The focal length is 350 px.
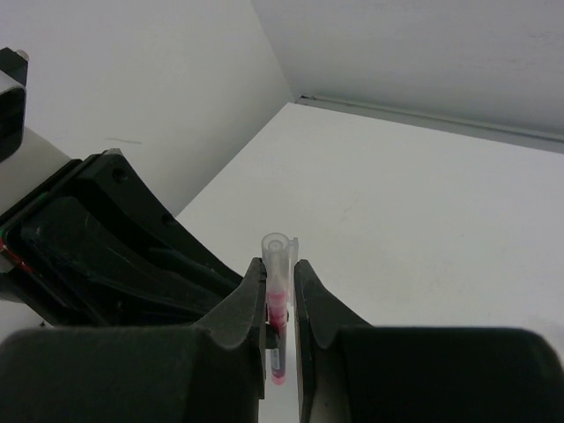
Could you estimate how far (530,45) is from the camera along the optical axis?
0.486 metres

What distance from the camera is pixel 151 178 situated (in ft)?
2.612

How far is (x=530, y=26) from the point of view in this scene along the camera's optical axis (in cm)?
47.0

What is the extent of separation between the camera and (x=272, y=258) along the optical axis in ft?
0.461

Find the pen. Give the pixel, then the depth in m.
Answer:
[278, 304], 0.161 m

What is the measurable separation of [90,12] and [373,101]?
0.583 m

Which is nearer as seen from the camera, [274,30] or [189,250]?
[189,250]

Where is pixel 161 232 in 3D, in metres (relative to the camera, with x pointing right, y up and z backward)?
(-0.063, -0.009, -0.174)

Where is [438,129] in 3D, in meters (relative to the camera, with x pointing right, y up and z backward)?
(0.279, 0.155, -0.632)

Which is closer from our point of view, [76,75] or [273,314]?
[273,314]

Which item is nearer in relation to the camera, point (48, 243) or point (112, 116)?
point (48, 243)

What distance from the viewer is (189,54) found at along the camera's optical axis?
2.484ft

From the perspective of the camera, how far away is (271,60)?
2.971 feet

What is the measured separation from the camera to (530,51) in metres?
0.490

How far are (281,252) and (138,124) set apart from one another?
2.318ft

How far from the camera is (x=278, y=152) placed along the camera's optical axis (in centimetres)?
75.8

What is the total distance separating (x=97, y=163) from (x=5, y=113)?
4.4cm

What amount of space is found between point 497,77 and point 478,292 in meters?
0.355
